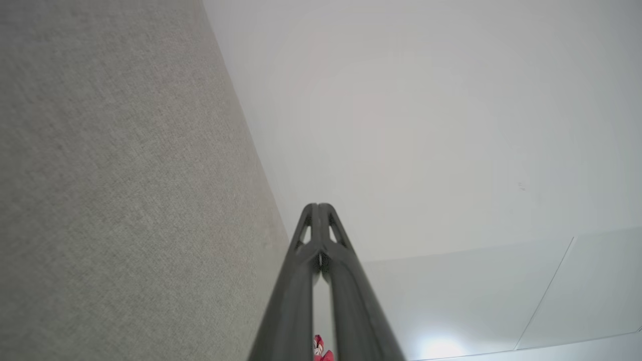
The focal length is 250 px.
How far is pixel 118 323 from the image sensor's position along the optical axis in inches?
5.52

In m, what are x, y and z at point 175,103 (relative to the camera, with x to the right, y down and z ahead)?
(-0.128, -0.078, 0.211)

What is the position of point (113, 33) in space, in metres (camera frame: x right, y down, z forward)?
(-0.142, -0.109, 0.158)

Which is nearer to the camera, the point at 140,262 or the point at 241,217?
the point at 140,262

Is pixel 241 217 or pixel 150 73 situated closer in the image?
pixel 150 73

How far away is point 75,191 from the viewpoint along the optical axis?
12.7 centimetres

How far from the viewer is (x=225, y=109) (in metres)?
0.31

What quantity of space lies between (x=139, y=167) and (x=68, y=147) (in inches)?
1.68

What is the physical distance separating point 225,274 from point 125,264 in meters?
0.11

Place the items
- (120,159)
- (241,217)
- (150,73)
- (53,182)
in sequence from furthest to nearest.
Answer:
(241,217) > (150,73) > (120,159) > (53,182)

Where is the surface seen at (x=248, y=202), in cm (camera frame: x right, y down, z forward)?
(-9.7, 1.5, 32.4)

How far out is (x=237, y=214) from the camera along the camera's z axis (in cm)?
29.2

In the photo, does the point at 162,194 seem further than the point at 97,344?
Yes

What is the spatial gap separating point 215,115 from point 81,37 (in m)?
0.14

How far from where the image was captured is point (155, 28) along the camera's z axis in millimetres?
200

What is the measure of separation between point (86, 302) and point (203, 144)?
0.528ft

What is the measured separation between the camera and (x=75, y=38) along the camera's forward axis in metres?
0.13

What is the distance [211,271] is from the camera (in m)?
0.22

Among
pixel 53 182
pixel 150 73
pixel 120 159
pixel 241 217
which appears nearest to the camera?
pixel 53 182

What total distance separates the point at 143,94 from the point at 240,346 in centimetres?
25.6

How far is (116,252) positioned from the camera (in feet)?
0.47

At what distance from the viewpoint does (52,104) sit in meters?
0.12

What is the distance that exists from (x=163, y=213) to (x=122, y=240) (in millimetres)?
36
